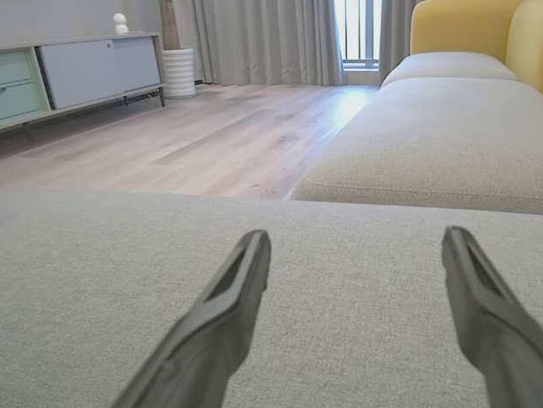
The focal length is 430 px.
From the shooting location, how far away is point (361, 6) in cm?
363.2

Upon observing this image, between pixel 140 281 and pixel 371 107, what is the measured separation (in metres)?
0.871

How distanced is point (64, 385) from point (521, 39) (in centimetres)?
226.6

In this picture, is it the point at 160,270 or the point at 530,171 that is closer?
the point at 160,270

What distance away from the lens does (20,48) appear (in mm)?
2259

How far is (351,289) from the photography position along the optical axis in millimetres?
314

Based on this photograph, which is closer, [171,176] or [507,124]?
[507,124]

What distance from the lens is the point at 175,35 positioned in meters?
3.528

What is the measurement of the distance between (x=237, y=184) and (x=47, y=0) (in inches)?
79.13

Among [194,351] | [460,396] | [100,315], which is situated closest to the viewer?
[194,351]

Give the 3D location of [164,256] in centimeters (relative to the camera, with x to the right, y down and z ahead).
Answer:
(-9.2, 4.6, 39.6)

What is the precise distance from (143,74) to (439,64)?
200.1 centimetres

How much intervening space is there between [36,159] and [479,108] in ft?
6.613

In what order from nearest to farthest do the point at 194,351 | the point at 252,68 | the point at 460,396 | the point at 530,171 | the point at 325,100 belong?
1. the point at 194,351
2. the point at 460,396
3. the point at 530,171
4. the point at 325,100
5. the point at 252,68

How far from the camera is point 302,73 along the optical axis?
3.889 meters

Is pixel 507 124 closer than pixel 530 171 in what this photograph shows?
No

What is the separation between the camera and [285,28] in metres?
3.803

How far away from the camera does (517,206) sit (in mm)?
560

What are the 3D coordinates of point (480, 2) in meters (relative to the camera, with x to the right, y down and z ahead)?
(1.261, -1.238, 2.417)

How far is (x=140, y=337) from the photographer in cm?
30.1

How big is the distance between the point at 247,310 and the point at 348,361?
0.609 feet

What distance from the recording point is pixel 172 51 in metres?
3.386

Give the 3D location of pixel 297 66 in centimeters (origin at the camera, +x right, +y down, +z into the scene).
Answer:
(23.3, -124.8, 388.9)
